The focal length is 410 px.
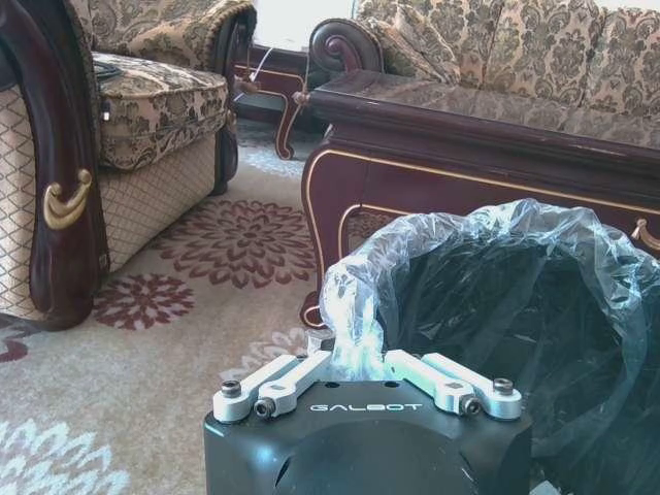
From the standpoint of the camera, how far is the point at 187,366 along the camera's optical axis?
75.4cm

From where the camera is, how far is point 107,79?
778mm

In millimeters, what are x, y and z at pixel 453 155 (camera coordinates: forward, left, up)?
(696, -210, 169)

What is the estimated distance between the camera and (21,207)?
0.644m

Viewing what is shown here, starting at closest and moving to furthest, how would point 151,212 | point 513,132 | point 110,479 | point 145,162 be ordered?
point 110,479
point 513,132
point 145,162
point 151,212

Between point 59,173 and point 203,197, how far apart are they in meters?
0.675

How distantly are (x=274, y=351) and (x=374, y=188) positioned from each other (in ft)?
1.254

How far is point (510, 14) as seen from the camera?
2046mm

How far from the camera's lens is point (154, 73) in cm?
92.5

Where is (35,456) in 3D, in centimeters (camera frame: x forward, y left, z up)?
(56.6, 41.5, -28.5)

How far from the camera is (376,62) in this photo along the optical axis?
169.7 cm

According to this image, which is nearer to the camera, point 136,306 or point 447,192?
point 447,192

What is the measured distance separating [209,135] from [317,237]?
22.27 inches

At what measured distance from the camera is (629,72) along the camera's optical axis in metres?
2.018

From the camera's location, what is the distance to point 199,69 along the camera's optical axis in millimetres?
1179

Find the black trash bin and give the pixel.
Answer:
(516, 310)

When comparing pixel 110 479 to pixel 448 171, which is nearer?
pixel 110 479

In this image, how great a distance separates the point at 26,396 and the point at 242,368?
34.5 centimetres
